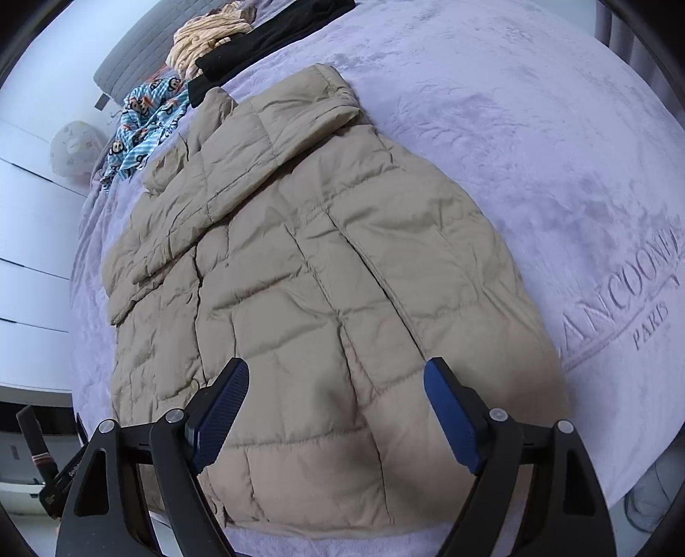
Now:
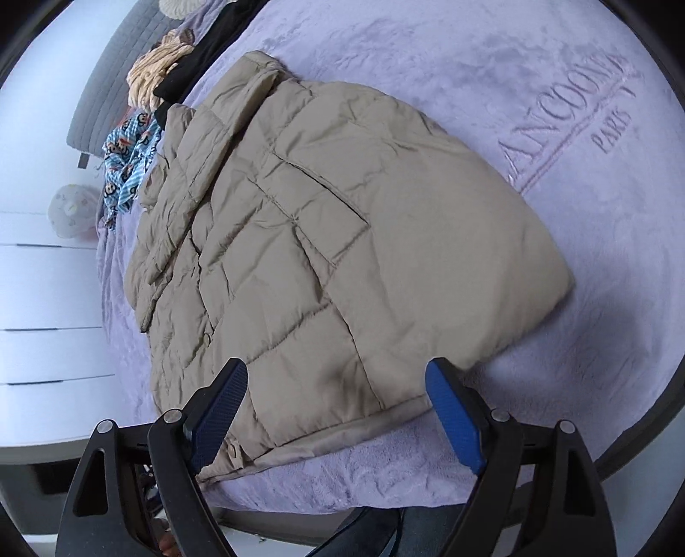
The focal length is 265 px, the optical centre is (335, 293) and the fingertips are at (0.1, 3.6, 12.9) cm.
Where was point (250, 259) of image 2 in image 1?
[273, 335]
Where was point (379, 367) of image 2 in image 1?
[400, 495]
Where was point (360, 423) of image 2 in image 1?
[367, 529]
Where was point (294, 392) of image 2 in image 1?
[307, 493]
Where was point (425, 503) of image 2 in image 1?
out of view
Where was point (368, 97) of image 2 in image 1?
[463, 207]
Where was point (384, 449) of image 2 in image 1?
[377, 544]
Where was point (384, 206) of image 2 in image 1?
[450, 352]
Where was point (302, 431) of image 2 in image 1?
[305, 522]
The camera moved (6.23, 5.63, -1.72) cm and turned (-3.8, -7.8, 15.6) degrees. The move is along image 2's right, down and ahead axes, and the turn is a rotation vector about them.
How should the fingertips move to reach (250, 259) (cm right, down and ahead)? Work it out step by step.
Same point in image 1: (273, 335)
Lens distortion: small
Corrected for the turn = (273, 335) rotated by (3.8, 7.8, -15.6) degrees = (321, 327)
Parallax in x = 321 - 250 = 71 px
Pixels from centre = 321 - 335 = -14 px
Depth = (focal length * move right - pixels from centre * move ahead) / parallax = (265 * 6.23 - (-14) * (-1.72)) / 71 = (1650.95 - 24.08) / 71 = 1626.87 / 71 = 22.9 cm
Right of the camera ≈ -7.7 cm
Down from the camera ≈ -3.0 cm
From the fingertips = (right, down, depth) - fingertips = (-7.7, -3.0, 22.9) - (0.1, 3.6, 12.9) = (-7.8, -6.6, 10.0) cm
Between the fingers? no
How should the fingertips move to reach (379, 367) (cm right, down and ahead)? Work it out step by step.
Same point in image 1: (400, 495)
Lens distortion: too large to triangulate
Depth by eye ≈ 13.5 cm
Right of the camera = (x - centre x) * depth / focal length = (379 - 335) * 13.5 / 265 = 2.2 cm
Down from the camera = (y - centre y) * depth / focal length = (367 - 293) * 13.5 / 265 = 3.8 cm
From the fingertips = (right, down, depth) - fingertips = (2.2, 3.8, 13.5) - (0.1, 3.6, 12.9) = (2.1, 0.2, 0.6) cm
Between the fingers? maybe
